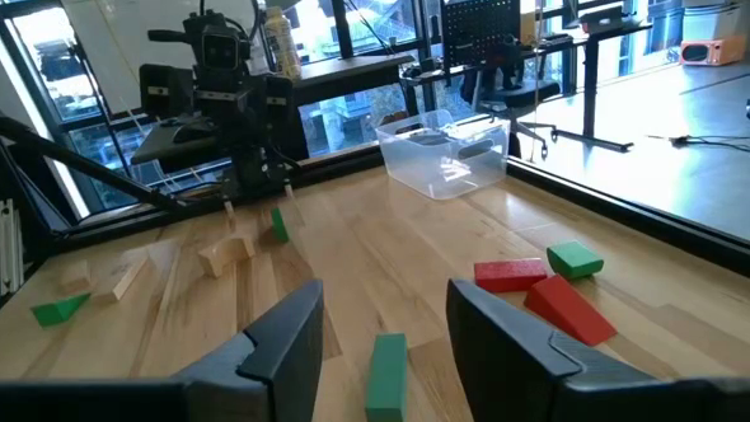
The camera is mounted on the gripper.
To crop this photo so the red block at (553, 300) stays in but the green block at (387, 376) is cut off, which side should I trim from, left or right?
left

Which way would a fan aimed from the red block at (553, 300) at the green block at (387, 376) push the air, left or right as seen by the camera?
left

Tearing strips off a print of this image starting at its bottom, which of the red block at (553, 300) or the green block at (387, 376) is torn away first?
the green block

